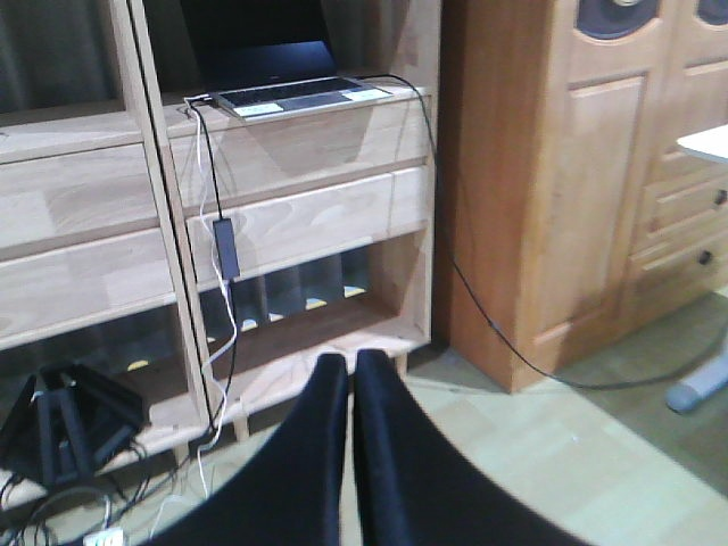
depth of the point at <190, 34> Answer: about 112.0 cm
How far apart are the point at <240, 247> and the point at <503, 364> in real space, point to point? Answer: about 76.8 cm
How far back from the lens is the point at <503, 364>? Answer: about 146.5 cm
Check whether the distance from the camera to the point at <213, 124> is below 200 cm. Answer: yes
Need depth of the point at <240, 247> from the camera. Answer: about 110.7 cm
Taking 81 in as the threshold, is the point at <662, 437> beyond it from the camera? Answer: no
